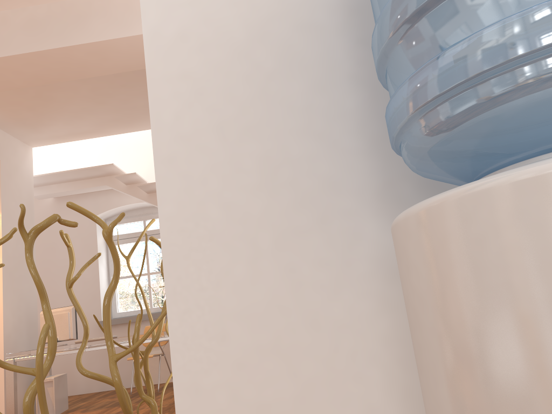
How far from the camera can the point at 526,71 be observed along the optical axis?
407 mm

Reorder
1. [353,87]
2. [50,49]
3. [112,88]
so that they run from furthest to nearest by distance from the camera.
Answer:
[112,88], [50,49], [353,87]

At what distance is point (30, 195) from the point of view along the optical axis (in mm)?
6277

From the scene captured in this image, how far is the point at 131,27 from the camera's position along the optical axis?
144 inches

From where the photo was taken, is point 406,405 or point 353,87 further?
point 353,87

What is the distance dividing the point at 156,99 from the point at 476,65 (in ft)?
1.94

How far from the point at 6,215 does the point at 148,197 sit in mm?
1806

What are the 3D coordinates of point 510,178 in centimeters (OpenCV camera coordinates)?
(19, -2, 38)

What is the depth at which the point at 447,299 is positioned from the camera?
43 cm

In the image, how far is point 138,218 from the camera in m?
7.80

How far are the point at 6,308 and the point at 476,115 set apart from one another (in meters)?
6.06

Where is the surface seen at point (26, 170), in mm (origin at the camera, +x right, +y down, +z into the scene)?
(-3267, -483, 6251)

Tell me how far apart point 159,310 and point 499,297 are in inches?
296

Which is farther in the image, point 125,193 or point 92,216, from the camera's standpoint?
point 125,193

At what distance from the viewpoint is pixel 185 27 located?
2.91 feet

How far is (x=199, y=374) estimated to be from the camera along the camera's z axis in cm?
76

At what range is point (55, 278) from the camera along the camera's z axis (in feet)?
24.1

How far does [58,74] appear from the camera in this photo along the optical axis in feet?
13.3

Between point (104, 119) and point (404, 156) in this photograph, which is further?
point (104, 119)

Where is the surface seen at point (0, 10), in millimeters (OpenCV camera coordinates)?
(-2171, -1547, 3764)

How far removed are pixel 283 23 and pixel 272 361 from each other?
1.95 feet

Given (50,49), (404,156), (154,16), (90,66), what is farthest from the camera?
(90,66)

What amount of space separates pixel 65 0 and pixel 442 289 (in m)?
4.14
